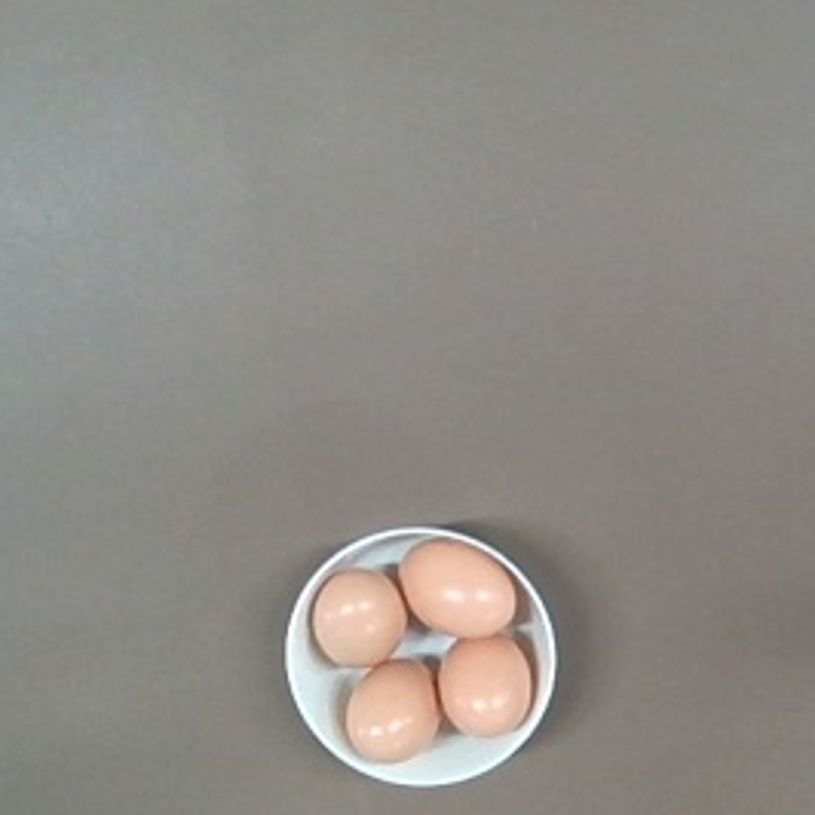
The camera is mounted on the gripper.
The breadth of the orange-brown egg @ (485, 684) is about 39 mm.
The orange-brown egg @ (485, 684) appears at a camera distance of 503 mm.
